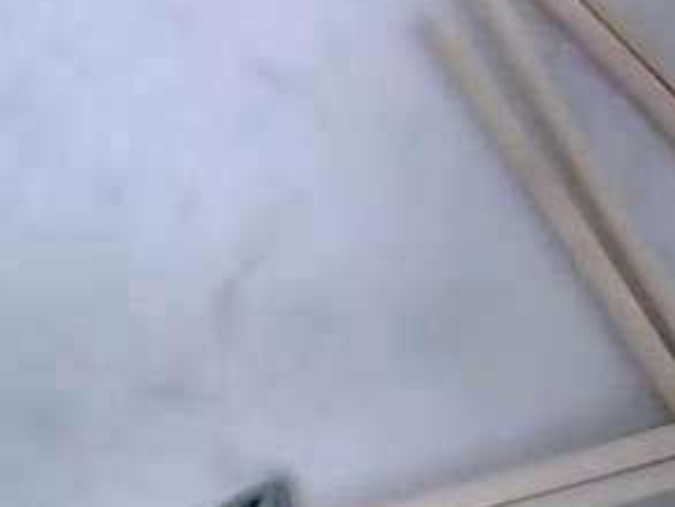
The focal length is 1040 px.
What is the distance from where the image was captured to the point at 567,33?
0.21 metres

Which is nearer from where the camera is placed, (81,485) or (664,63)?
(81,485)

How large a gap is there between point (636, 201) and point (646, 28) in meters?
0.04

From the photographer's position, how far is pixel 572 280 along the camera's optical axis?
7.65 inches

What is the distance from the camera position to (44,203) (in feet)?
0.60

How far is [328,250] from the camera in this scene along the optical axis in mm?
189

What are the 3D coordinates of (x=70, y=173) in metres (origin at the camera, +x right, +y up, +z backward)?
(-0.047, 0.014, -0.186)

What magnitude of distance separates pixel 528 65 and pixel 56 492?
0.12 meters

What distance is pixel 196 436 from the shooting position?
0.18 meters

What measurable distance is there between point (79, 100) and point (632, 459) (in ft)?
0.39

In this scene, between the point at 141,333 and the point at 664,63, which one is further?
the point at 664,63

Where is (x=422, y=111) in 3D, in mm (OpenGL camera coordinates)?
(16, 27, -200)

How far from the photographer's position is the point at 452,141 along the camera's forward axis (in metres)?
0.20

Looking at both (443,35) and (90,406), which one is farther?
(443,35)

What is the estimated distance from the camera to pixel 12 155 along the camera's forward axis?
0.19 m

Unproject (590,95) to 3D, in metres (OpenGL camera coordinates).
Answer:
(0.050, 0.031, -0.206)

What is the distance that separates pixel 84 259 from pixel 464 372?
70 millimetres

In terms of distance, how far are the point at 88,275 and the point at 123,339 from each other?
0.01m

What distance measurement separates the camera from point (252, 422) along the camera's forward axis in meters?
0.18

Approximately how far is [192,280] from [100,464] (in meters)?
0.04

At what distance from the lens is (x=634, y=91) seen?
205 millimetres
